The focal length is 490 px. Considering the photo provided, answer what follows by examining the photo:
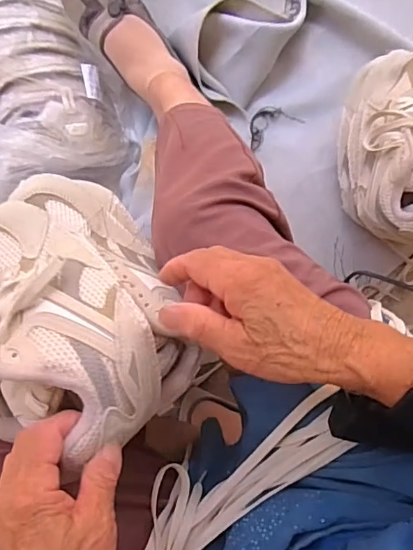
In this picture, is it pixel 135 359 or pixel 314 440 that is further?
pixel 314 440

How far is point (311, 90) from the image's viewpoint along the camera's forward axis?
766 mm

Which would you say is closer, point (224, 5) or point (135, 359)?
point (135, 359)

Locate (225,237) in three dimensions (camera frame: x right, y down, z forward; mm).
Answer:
(15, -25, 380)

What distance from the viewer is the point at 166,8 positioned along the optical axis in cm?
77.6

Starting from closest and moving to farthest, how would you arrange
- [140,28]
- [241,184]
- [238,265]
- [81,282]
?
[238,265]
[81,282]
[241,184]
[140,28]

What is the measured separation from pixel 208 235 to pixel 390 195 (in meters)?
0.225

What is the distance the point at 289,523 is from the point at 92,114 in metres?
0.596

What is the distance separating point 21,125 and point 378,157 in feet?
1.448

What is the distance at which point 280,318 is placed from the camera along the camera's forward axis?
27.8cm

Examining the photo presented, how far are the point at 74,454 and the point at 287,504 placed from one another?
0.160m

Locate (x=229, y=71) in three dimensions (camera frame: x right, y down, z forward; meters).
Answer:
(0.033, -0.271, 0.736)

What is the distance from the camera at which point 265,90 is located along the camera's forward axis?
76.9cm

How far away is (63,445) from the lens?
284 mm

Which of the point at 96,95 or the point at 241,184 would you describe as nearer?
the point at 241,184

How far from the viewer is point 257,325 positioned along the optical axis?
28.0 cm

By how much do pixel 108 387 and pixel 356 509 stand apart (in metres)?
0.185

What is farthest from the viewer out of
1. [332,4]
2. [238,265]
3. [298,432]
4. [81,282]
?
[332,4]

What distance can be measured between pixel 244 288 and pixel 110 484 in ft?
0.475

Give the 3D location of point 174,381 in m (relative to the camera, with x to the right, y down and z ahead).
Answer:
(-0.025, 0.090, 0.395)

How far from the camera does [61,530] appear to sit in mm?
249

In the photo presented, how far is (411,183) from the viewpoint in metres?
0.500

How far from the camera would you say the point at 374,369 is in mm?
262
